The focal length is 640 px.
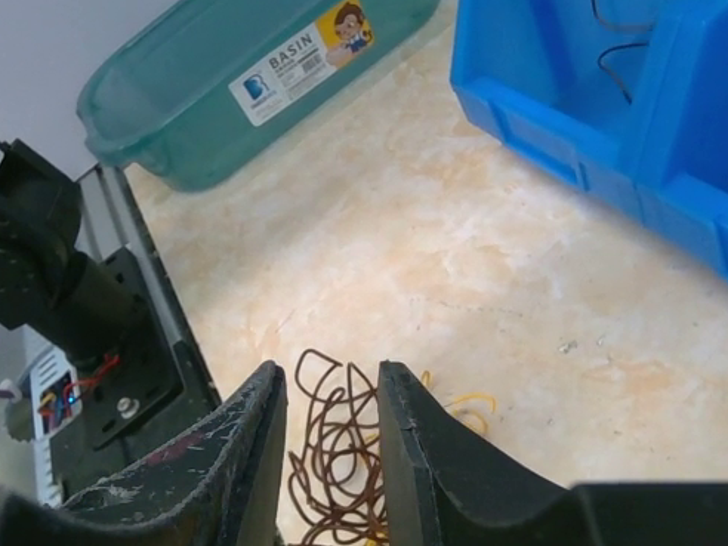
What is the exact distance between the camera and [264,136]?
545 millimetres

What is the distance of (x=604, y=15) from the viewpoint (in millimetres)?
395

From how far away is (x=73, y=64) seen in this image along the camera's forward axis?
0.656m

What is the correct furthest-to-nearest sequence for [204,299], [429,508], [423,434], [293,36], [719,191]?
[293,36], [204,299], [719,191], [423,434], [429,508]

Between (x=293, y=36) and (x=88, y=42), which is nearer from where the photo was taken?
(x=293, y=36)

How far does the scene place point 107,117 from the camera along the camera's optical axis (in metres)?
0.621

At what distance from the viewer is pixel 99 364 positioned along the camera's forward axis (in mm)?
444

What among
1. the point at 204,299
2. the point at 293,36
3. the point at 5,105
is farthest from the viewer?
the point at 5,105

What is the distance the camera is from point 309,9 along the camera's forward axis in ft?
1.613

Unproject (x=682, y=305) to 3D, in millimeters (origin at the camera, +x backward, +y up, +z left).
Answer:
(-290, -15, -144)

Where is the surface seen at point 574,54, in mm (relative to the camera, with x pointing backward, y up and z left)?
(-401, 136, -131)

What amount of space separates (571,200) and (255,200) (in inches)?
10.12

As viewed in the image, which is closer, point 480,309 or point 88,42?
point 480,309

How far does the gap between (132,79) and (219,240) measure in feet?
0.894

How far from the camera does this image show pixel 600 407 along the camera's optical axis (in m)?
0.278

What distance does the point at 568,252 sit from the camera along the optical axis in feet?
1.112

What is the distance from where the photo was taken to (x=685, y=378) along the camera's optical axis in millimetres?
269

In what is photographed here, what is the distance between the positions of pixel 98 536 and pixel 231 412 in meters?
0.067

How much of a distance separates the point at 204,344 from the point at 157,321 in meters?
0.054

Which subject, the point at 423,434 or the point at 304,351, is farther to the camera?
the point at 304,351

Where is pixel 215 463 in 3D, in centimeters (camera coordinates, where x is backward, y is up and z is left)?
(-8.4, -2.5, 2.0)

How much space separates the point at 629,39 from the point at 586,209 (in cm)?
13.7

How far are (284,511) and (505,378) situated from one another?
0.423ft
